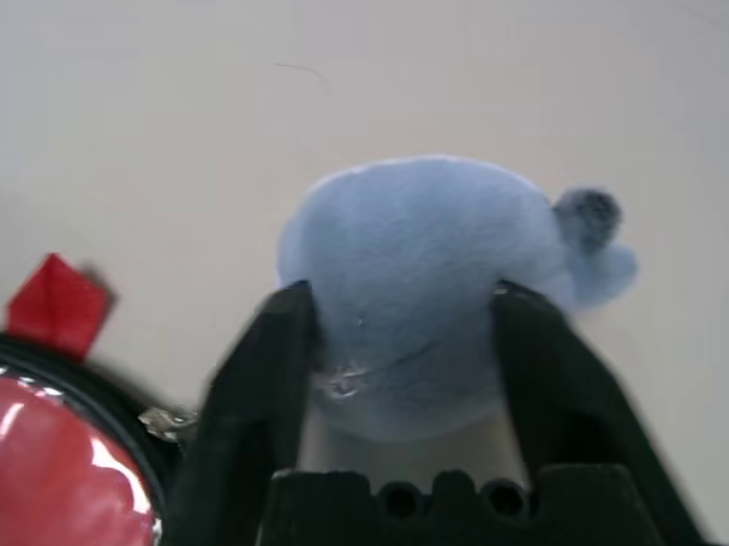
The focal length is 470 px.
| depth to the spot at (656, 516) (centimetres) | 6.3 |
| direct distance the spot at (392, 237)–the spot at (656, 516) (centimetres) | 8.7 |
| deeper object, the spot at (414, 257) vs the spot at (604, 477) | spot at (414, 257) |
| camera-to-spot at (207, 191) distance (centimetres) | 17.9 |
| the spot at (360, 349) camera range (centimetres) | 12.9 |
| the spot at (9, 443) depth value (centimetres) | 12.6 |
